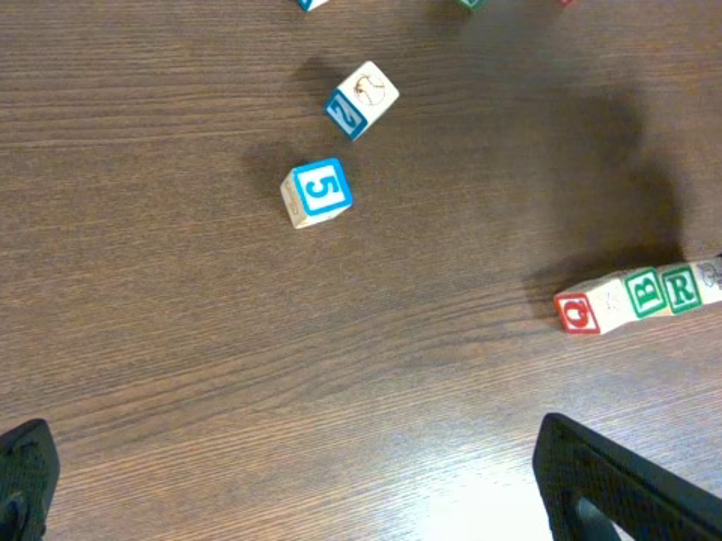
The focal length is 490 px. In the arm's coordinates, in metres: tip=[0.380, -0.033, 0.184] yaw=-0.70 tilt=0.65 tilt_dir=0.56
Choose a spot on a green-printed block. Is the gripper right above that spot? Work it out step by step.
Green-printed block: pixel (680, 284)
Spot straight below the gripper: (220, 382)
Error right in the picture ≈ 0.306 m
Error up in the picture ≈ 0.064 m
Picture right, in the arm's axes = (cos(yaw), sin(yaw)) = (cos(-0.70), sin(-0.70)) = (0.765, -0.644)
Picture up, in the arm's axes = (-sin(yaw), cos(yaw)) = (0.644, 0.765)
Move = error right * picture right + error up * picture up = 0.306 * (0.765, -0.644) + 0.064 * (0.644, 0.765) = (0.275, -0.148) m
New position = tip + move = (0.380, -0.033) + (0.275, -0.148) = (0.655, -0.181) m
Length of the move = sqrt(0.275^2 + (-0.148)^2) = 0.312 m
Lined up (within 0.02 m)? 0.312 >= 0.02, so no
